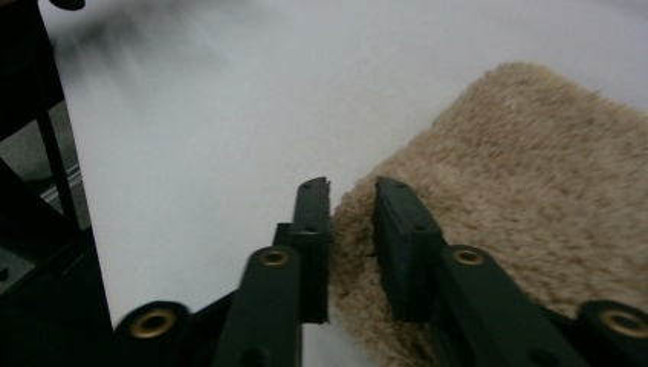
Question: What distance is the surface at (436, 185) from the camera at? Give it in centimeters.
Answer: 9.9 cm

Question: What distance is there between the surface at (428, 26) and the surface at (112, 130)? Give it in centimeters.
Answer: 20.4 cm

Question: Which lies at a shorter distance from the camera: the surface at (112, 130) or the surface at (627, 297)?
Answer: the surface at (627, 297)

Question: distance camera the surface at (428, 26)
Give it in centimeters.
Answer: 18.9 cm

